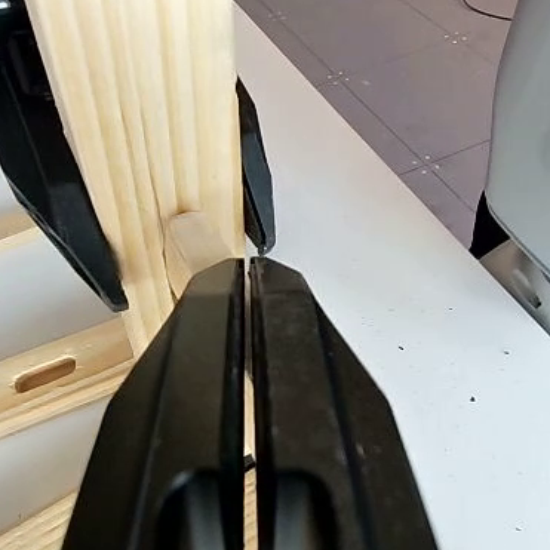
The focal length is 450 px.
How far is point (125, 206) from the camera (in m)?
0.117
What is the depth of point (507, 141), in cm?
20.8
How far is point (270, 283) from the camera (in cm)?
8.2
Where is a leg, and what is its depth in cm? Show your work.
Pixel: (123, 34)
Endpoints: (56, 106), (233, 55)
Size in the image = sqrt((233 - 56)^2 + (106 - 55)^2) = 184 px
Actual size ≈ 4.1 cm
Depth = focal length * actual size / size in the image = 450 * 4.1 / 184 = 10.0 cm
